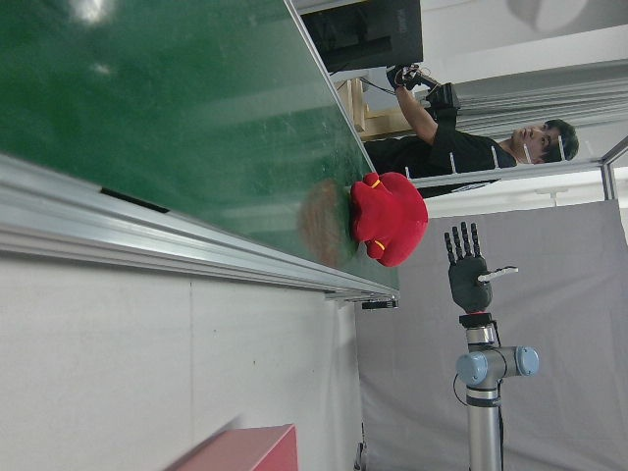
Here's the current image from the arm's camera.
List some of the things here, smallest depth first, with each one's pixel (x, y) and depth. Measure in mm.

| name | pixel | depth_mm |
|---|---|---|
| pink box | [268, 448] | 562 |
| red plush toy | [390, 214] | 729 |
| black monitor | [370, 33] | 1228 |
| gray curtain | [567, 300] | 1530 |

